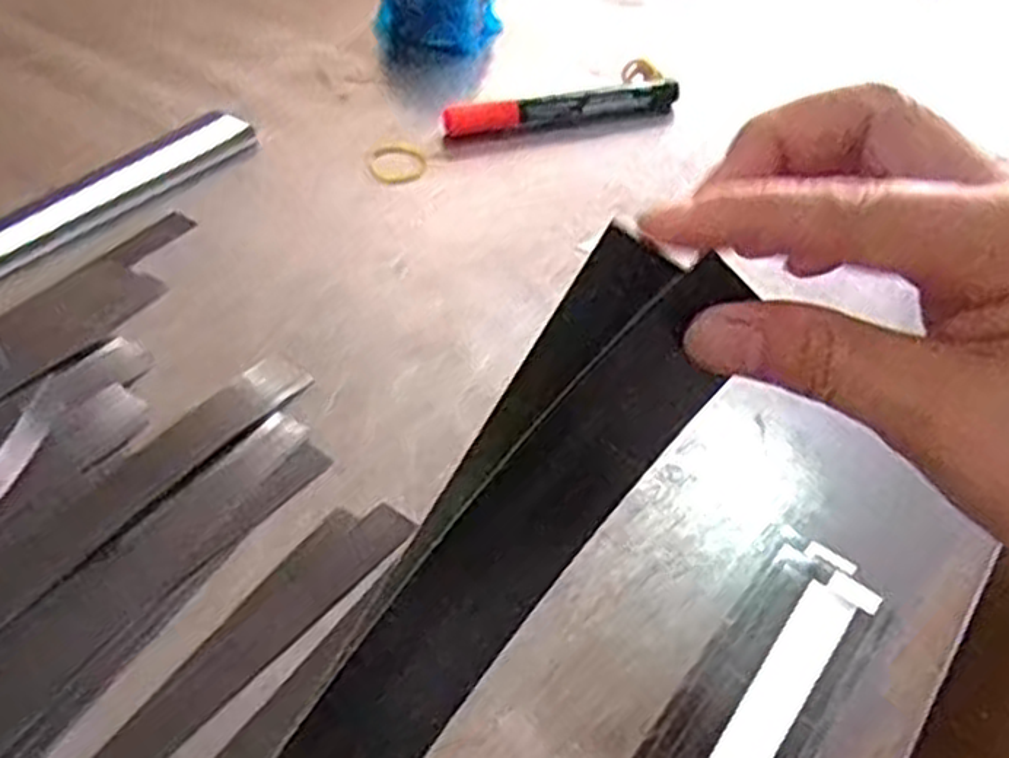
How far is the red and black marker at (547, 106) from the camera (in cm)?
54.7
